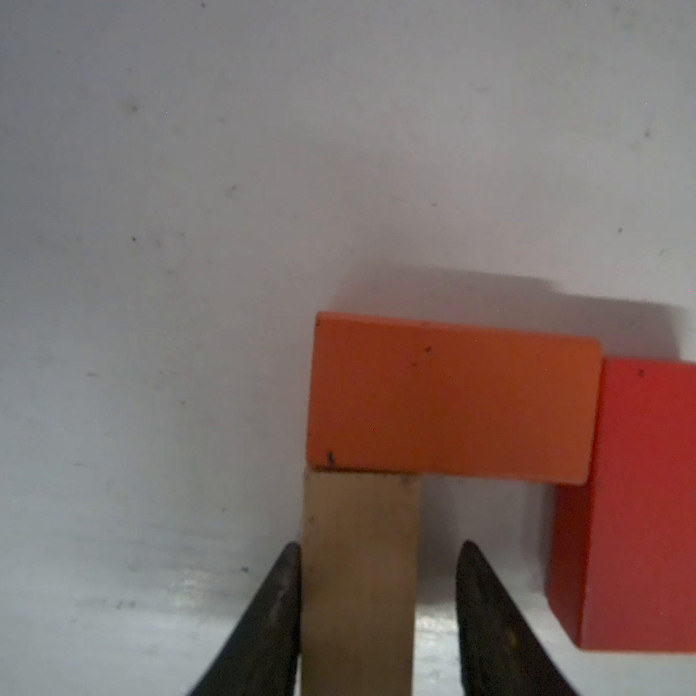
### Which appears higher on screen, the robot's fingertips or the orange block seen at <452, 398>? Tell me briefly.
In the photo, the orange block seen at <452, 398> appears higher than the robot's fingertips.

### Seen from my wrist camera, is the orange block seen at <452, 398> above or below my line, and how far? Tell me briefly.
4.3cm up.

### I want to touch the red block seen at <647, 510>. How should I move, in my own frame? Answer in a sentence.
It needs 5.6cm to the right, 2.1cm up and 0.5cm back.

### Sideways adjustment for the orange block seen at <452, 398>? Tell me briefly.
About 1.4cm to the right.

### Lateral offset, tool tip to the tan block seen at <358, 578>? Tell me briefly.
For the tan block seen at <358, 578>: 0.4cm to the left.

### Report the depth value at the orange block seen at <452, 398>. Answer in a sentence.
I'd estimate 7.8cm.

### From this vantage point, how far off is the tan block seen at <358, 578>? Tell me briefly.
Somewhere near 8.1cm.

